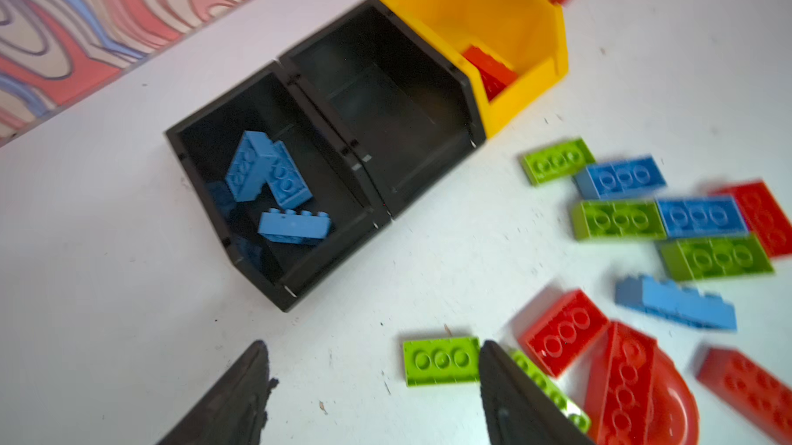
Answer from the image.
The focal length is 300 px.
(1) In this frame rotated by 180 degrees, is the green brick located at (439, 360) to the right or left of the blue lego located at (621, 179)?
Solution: Right
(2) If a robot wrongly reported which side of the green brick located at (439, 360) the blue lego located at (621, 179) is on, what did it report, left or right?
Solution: Left
